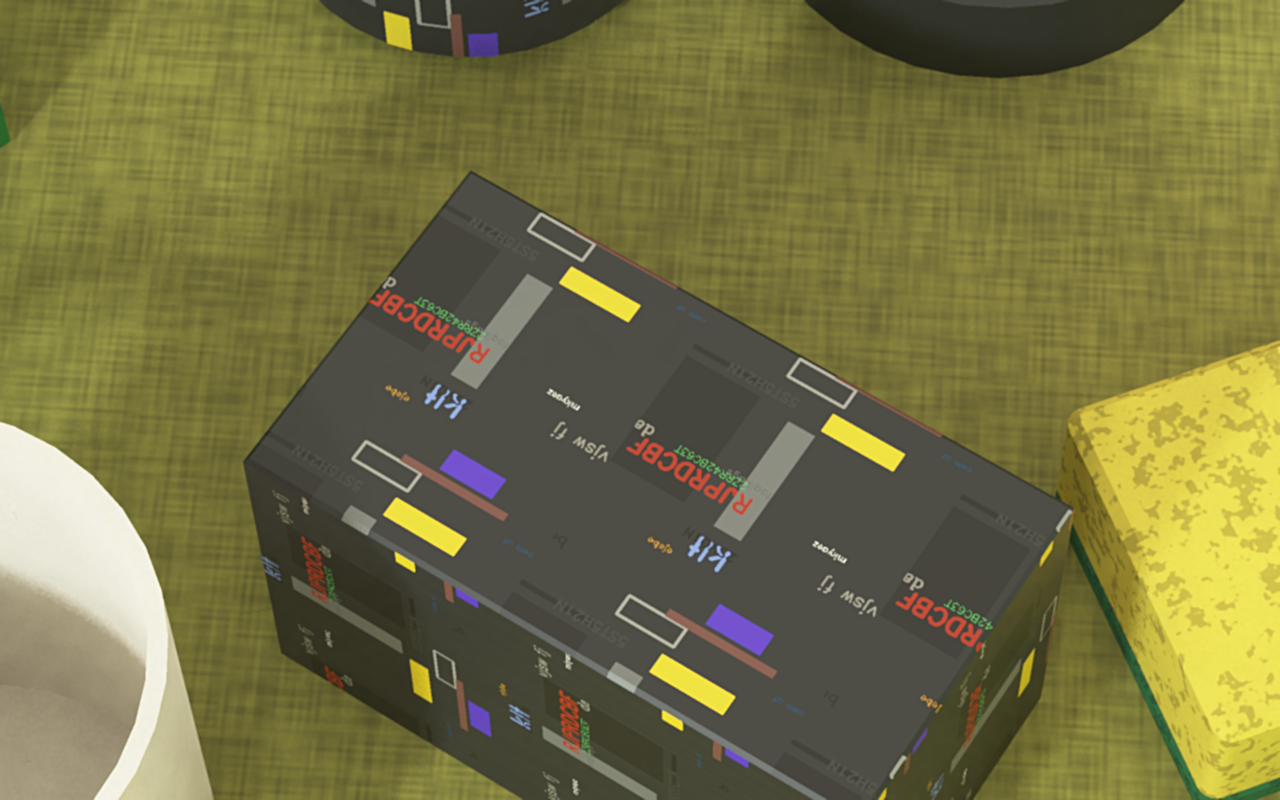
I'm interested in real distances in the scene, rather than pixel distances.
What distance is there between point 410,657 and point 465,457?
0.04 meters

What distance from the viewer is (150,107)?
79.9cm

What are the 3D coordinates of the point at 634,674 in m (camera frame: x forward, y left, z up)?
(0.661, 0.001, -0.043)

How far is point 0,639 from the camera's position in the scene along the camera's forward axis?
72.1cm

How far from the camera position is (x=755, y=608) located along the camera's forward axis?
0.67m

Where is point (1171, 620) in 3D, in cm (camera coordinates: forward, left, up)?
(71.0, -8.9, -3.7)

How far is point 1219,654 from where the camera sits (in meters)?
0.71

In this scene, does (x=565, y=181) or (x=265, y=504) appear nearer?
(x=265, y=504)

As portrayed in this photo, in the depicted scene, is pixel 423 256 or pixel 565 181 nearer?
pixel 423 256

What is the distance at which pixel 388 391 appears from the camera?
68.5cm

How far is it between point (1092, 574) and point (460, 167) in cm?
14.3

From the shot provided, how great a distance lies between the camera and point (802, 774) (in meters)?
0.65

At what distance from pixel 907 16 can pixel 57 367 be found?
0.17 m

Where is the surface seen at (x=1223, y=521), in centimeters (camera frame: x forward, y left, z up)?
(71.8, -9.9, -2.1)

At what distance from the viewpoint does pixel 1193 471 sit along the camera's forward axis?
0.72 meters

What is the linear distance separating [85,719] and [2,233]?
4.04 inches

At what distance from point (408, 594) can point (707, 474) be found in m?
0.05

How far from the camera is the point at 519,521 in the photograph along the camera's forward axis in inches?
26.52

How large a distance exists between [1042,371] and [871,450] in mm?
99

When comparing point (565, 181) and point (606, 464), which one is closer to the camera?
point (606, 464)

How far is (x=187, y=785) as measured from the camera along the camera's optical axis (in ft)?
2.17
